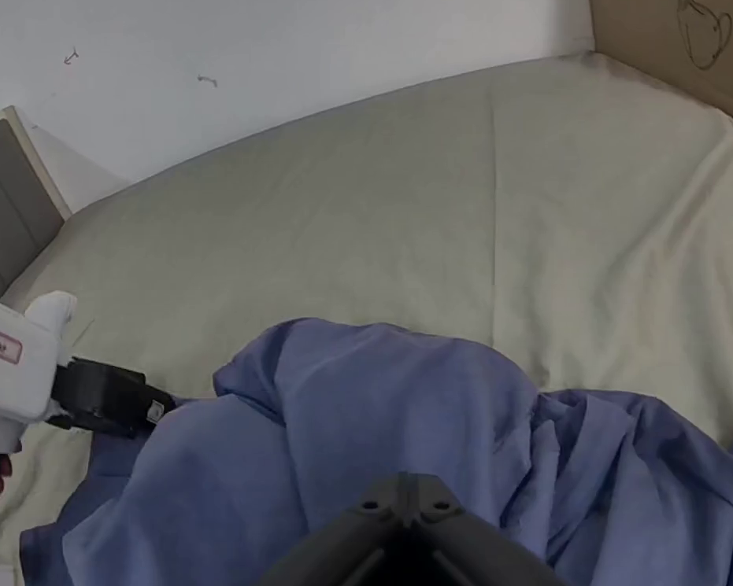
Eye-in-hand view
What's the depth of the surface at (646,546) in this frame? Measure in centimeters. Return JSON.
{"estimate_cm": 14.0}
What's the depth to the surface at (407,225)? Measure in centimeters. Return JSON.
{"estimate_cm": 44.9}
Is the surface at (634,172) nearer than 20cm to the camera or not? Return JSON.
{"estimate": false}
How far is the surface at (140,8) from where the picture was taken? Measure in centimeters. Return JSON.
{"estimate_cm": 84.8}
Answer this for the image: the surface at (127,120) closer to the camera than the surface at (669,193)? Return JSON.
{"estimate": false}
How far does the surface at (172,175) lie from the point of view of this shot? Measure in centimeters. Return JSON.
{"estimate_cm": 97.7}
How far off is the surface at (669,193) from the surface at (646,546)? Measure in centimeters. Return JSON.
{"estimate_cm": 34.6}
